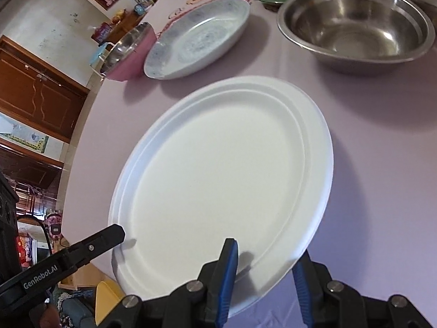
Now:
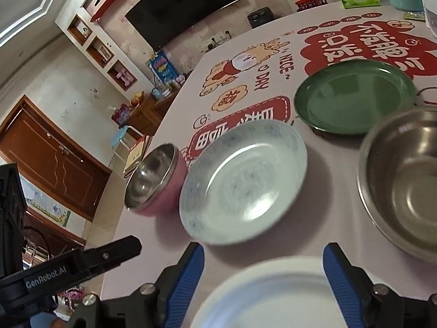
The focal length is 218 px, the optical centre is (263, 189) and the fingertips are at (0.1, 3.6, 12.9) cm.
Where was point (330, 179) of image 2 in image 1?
[269, 33]
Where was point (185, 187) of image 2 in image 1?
[152, 51]
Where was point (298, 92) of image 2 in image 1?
out of view
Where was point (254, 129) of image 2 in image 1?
[216, 7]
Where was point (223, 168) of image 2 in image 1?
[186, 36]
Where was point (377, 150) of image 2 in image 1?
[301, 8]
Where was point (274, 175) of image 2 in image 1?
[225, 34]
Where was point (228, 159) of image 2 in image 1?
[191, 29]
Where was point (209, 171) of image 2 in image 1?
[174, 39]
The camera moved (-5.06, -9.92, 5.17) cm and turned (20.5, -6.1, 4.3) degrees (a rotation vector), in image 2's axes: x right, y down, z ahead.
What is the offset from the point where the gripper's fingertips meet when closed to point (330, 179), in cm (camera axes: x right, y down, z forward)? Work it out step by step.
Same point in image 1: (269, 33)
Lens distortion: too large to triangulate
Estimated depth ~ 22.8 cm
Right of the camera ~ 7.3 cm
Down from the camera ~ -1.0 cm
From the fingertips = (right, down, depth) - fingertips = (7.3, -1.0, 22.8) - (0.1, 3.6, 12.9) = (7.2, -4.6, 9.9) cm
Between the fingers? no
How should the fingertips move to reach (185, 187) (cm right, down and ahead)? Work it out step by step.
Same point in image 1: (152, 51)
Lens distortion: too large to triangulate
Estimated depth ~ 29.1 cm
Right of the camera ~ -10.9 cm
Down from the camera ~ -0.3 cm
From the fingertips = (right, down, depth) - fingertips = (-10.9, -0.3, 29.1) - (0.1, 3.6, 12.9) = (-11.0, -3.9, 16.2) cm
Between the fingers? no
